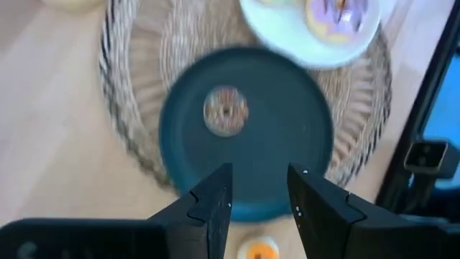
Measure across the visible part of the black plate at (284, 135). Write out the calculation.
Real size ≈ 19.2 cm
Edges: (170, 92), (323, 173)
Apparent size = sqrt((323 - 170)^2 + (173 - 92)^2) = 173 px
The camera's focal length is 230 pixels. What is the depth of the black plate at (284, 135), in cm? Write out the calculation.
Distance from the camera = focal length * real size / apparent size = 230 * 19.2 / 173 = 25.5 cm
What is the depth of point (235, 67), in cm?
26.9
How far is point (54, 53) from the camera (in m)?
0.245
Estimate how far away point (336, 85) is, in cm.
31.1
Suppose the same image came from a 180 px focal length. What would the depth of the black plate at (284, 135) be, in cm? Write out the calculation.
Distance from the camera = focal length * real size / apparent size = 180 * 19.2 / 173 = 20.0 cm
